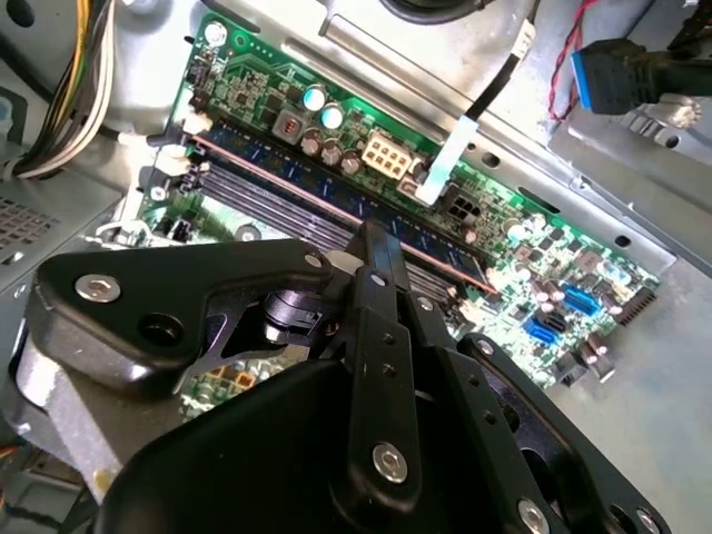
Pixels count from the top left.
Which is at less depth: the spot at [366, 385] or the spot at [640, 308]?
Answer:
The spot at [366, 385]
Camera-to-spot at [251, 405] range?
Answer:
Around 7.0 cm
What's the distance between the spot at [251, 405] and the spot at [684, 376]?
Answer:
Around 21.4 cm
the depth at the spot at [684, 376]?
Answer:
Around 20.0 cm
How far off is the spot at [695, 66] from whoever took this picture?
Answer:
Around 12.1 cm
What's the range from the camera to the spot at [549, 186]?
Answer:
Around 20.9 cm
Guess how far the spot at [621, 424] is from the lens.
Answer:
Around 21.7 cm
